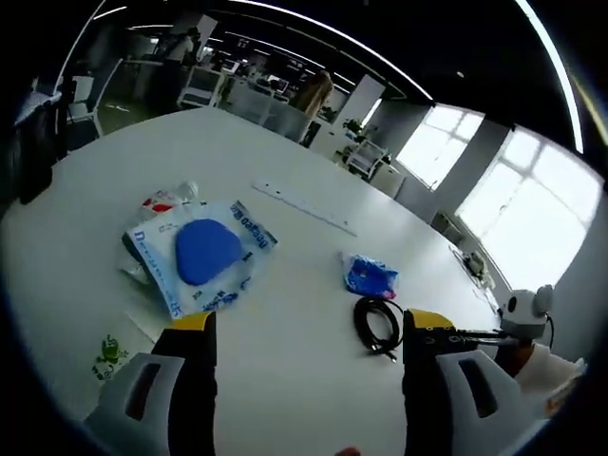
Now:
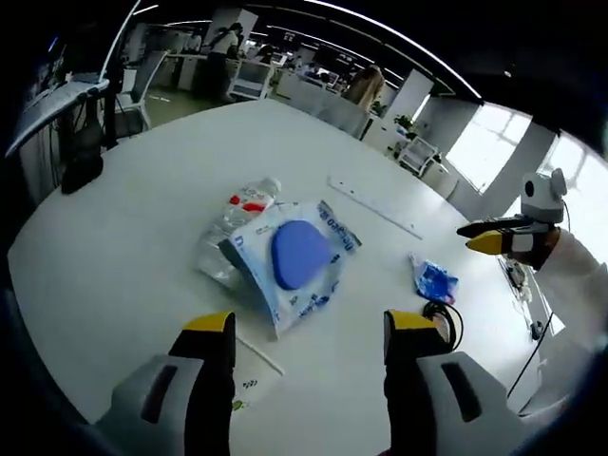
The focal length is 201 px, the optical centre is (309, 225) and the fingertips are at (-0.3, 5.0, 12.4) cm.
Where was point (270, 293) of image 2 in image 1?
[171, 287]
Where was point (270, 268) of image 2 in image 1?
[173, 263]
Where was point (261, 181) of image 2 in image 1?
[179, 186]
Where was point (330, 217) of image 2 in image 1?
[244, 216]
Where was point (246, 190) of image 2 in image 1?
[159, 192]
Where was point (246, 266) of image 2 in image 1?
[143, 260]
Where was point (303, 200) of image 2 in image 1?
[213, 200]
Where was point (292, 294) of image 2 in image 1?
[196, 289]
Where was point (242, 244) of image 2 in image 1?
[143, 239]
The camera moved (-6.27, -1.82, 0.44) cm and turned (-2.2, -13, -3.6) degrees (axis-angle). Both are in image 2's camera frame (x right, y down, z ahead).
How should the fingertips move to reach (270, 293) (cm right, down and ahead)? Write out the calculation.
Match in image 1: (171, 287)
Lens distortion: too large to triangulate
Estimated depth ≈ 17.9 cm
Right of the camera ≈ -3.7 cm
Down from the camera ≈ 6.4 cm
From the fingertips = (right, down, depth) - fingertips = (-3.7, 6.4, 17.9) - (-0.3, 5.0, 12.4) = (-3.4, 1.4, 5.5) cm
If I closed now, would that point be between the fingertips? no
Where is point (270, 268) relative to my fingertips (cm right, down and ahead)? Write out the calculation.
Match in image 1: (173, 263)
Lens distortion: too large to triangulate
Estimated depth ≈ 19.9 cm
Right of the camera = (x - centre x) · depth / focal length = (270 - 309) · 19.9 / 201 = -3.9 cm
Down from the camera = (y - centre y) · depth / focal length = (268 - 225) · 19.9 / 201 = 4.3 cm
From the fingertips = (right, down, depth) - fingertips = (-3.9, 4.3, 19.9) - (-0.3, 5.0, 12.4) = (-3.6, -0.7, 7.5) cm
If I closed now, would that point be between the fingertips? no
